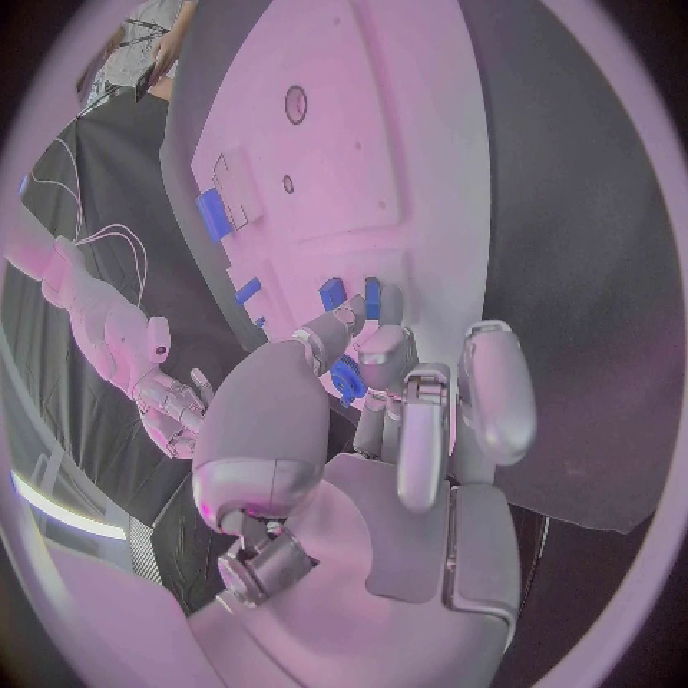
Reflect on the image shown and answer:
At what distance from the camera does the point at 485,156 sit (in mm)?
60

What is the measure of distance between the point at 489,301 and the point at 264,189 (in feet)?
0.672

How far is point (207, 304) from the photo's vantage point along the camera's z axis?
96.1 centimetres

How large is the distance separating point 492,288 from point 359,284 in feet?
0.315

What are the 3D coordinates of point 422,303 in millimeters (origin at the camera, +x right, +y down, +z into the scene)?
(53, -25, 132)

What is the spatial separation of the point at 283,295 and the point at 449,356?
0.207 m

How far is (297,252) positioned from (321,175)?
0.080 meters

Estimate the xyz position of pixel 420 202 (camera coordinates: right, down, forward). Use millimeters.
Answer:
(41, -65, 93)

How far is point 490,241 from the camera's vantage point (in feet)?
0.273

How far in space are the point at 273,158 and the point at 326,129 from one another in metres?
0.066

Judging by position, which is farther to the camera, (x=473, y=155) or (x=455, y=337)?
(x=455, y=337)

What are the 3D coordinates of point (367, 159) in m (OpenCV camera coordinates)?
(0.011, -0.085, 0.090)

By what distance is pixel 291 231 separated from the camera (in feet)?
0.527

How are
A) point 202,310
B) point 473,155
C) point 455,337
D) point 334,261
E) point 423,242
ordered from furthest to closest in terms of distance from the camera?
point 202,310 → point 334,261 → point 455,337 → point 423,242 → point 473,155

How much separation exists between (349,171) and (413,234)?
50 millimetres

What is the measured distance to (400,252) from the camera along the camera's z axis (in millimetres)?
116

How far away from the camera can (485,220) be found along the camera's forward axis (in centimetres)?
7.7

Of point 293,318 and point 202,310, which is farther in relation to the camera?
point 202,310

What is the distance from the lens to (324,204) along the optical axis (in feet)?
0.409

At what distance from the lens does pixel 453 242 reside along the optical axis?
9.5cm

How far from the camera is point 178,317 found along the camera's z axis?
2.697 feet

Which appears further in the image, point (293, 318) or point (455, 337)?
point (293, 318)

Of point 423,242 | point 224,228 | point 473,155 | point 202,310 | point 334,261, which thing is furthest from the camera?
point 202,310
